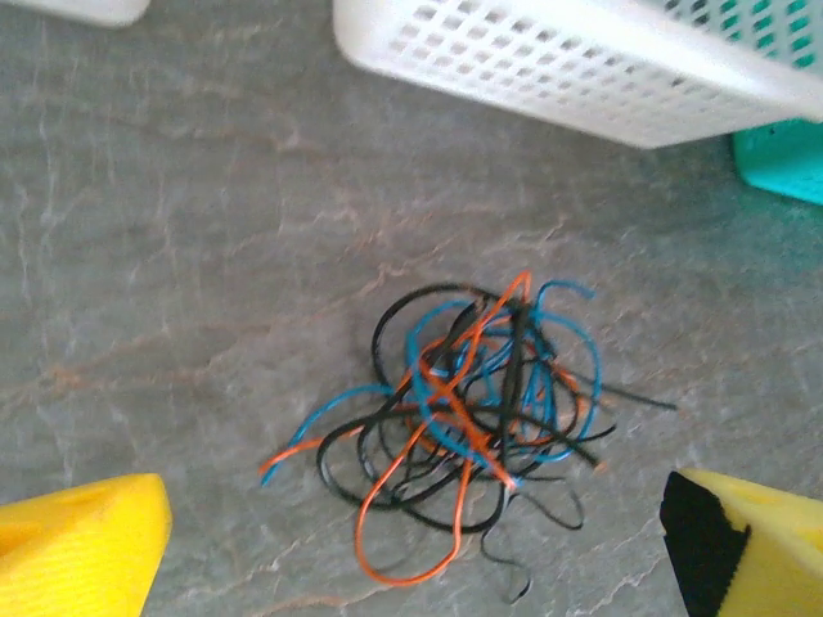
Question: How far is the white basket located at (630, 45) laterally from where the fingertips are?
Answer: Right 7 cm

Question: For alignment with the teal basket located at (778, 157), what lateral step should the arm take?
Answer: Right 22 cm

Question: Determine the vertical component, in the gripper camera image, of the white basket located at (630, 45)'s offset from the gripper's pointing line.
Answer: Up 8 cm

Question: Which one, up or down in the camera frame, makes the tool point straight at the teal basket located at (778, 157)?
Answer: Up

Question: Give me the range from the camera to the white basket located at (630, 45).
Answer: 15 cm

